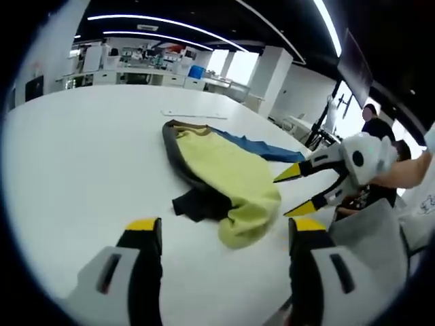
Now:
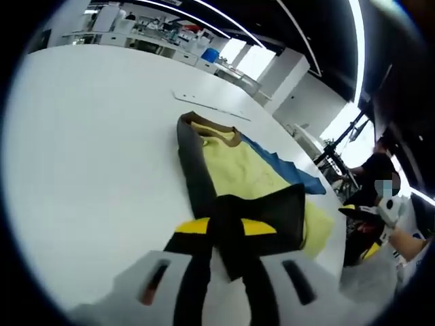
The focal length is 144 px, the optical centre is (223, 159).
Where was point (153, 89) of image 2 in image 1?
[148, 112]
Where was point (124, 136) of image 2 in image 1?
[135, 137]
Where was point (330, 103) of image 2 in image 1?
[321, 87]
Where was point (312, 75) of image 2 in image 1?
[297, 65]
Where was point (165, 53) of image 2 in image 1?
[154, 80]
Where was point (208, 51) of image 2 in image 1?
[193, 68]
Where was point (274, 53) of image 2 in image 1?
[257, 54]
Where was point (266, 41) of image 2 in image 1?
[246, 44]
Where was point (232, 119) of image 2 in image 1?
[208, 120]
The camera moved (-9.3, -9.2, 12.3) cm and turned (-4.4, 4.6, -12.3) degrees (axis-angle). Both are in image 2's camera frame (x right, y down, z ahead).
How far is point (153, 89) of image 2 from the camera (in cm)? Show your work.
Same point in image 1: (148, 112)
Lens distortion: too large to triangulate
Depth by eye ≈ 28.3 cm
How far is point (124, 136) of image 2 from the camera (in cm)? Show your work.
Same point in image 1: (135, 137)
Lens distortion: too large to triangulate
Depth by eye ≈ 15.3 cm
